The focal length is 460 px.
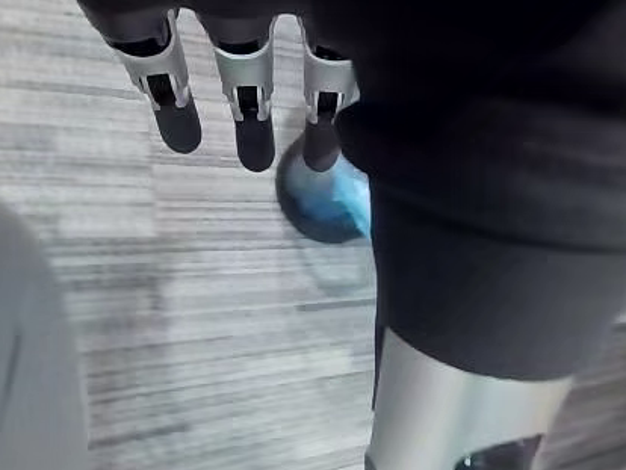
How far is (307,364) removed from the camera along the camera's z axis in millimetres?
625

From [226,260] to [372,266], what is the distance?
219mm

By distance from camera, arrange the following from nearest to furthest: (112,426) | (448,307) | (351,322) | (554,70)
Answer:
1. (554,70)
2. (448,307)
3. (112,426)
4. (351,322)

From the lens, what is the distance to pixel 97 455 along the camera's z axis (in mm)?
521

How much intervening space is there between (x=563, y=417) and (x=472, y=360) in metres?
0.885

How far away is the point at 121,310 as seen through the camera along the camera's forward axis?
0.546m

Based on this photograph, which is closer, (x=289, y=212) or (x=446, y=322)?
(x=446, y=322)

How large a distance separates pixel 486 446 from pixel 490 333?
28mm

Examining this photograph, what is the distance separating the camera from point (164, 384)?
55.5 cm

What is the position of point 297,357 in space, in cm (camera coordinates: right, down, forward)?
(-2.1, 16.4, 62.1)

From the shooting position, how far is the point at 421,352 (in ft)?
0.264

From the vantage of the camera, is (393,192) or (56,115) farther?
(56,115)

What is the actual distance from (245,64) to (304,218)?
20.79 inches

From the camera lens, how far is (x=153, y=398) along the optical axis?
21.60 inches

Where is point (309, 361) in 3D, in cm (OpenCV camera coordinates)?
(-0.4, 17.2, 62.6)

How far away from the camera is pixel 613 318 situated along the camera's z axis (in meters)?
0.073

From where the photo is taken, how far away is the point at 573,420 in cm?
80.5

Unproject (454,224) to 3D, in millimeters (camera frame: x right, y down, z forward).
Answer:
(20, -2, 64)

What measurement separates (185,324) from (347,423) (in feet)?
0.859

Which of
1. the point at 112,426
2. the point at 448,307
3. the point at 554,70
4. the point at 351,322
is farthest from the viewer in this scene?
the point at 351,322

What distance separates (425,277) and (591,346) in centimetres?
3.2

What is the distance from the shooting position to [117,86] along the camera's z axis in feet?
1.878

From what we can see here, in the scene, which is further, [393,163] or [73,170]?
[73,170]
